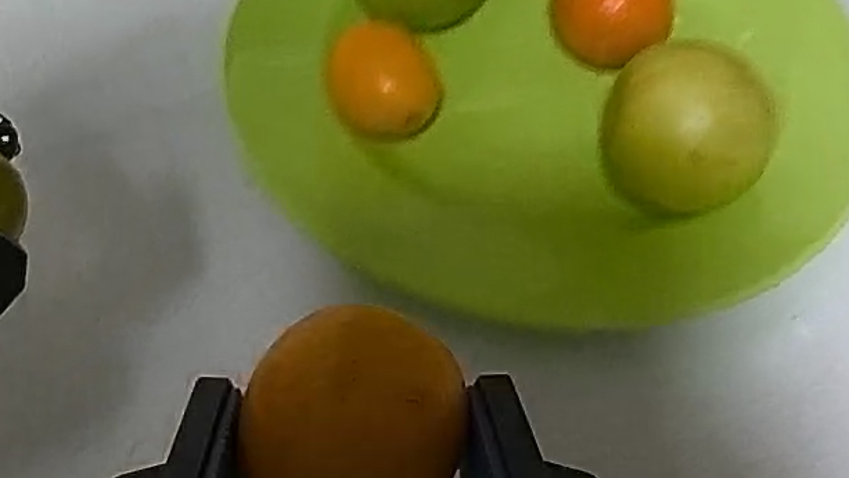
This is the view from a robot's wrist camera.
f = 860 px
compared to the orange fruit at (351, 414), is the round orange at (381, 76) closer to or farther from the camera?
Farther

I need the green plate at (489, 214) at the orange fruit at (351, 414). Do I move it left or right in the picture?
Left

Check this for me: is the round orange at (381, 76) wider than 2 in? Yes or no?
No

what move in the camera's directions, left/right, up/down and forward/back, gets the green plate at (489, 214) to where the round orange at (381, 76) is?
Left by 1.2 in, up by 1.6 in and forward by 0.3 in

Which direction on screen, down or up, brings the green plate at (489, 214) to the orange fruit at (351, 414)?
Down

